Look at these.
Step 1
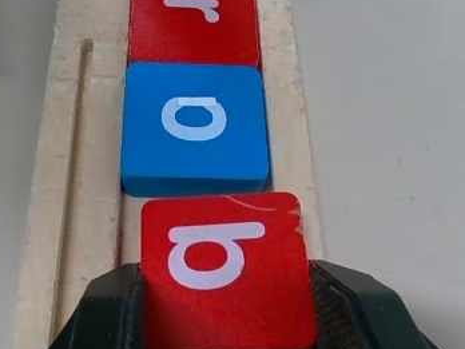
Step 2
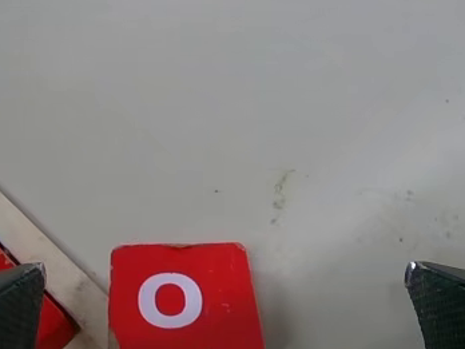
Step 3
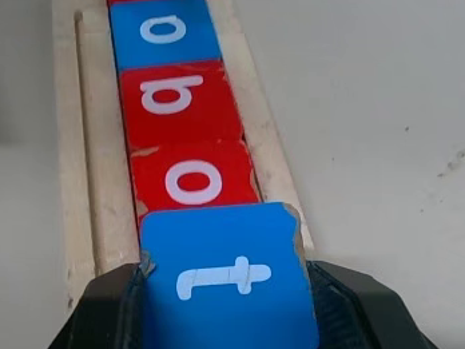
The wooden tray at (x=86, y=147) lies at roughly 143 mm from the camera.
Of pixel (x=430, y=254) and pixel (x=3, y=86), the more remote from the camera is pixel (x=3, y=86).
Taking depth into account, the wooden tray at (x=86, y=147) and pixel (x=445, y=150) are 100 mm apart.
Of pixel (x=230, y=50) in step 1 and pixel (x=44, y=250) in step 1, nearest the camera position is pixel (x=44, y=250) in step 1.
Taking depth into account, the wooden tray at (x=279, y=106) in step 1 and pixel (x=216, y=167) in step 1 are 25 mm apart.
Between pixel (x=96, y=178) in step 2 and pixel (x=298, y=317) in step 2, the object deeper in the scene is pixel (x=96, y=178) in step 2.
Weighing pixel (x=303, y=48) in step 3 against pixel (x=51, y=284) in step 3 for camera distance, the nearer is pixel (x=51, y=284) in step 3.
